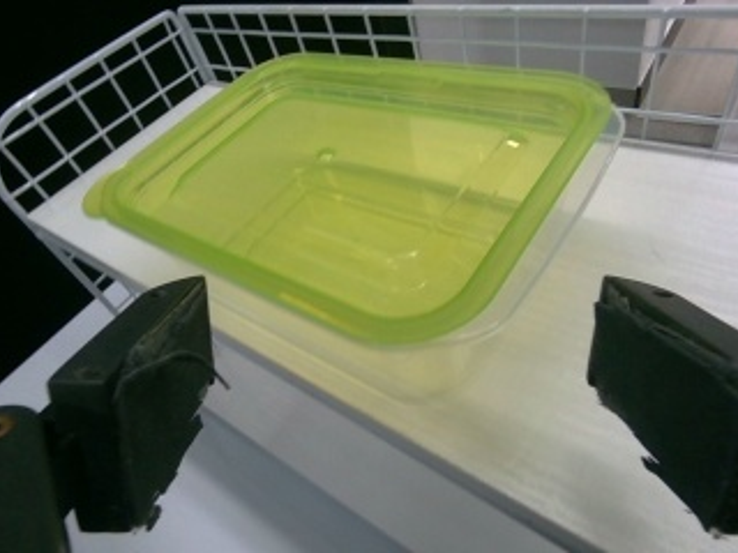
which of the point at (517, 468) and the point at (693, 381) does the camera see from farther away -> the point at (517, 468)
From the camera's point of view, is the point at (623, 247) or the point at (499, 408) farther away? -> the point at (623, 247)
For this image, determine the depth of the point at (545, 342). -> 5.9 in
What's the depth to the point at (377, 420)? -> 5.7 in
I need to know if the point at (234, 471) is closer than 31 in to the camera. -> yes
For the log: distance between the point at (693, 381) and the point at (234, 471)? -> 14.0 in
